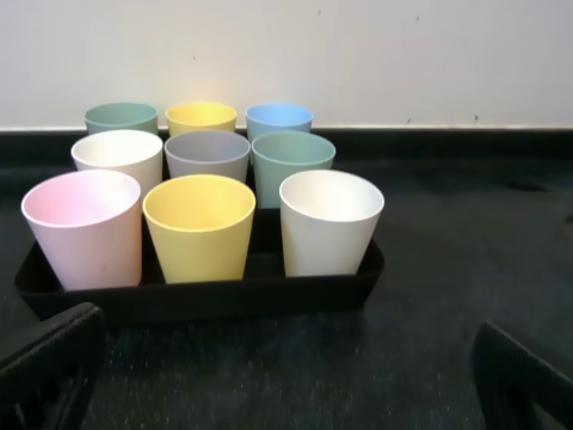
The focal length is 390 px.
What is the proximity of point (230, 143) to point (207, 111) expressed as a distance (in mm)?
99

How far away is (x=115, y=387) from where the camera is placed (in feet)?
0.768

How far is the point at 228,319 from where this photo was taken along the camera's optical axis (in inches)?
11.28

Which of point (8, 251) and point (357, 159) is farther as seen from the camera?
point (357, 159)

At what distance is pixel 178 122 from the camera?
0.384 metres

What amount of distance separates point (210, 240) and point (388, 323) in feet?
0.498

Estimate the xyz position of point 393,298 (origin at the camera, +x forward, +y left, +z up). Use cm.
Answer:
(32.1, -8.7, -6.8)

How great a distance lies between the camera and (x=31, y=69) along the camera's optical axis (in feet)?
1.332

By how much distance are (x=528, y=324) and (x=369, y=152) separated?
0.279m

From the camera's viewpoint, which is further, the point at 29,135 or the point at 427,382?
the point at 29,135

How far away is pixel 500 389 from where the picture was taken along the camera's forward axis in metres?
0.079

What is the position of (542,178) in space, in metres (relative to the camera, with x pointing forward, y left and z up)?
(0.535, -0.345, 0.049)

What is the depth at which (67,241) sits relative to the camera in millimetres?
233

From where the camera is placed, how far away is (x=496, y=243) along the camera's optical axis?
1.308ft

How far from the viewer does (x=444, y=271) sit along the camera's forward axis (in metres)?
0.355

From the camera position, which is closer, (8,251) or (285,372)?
(285,372)

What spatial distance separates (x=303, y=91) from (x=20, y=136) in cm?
33.5
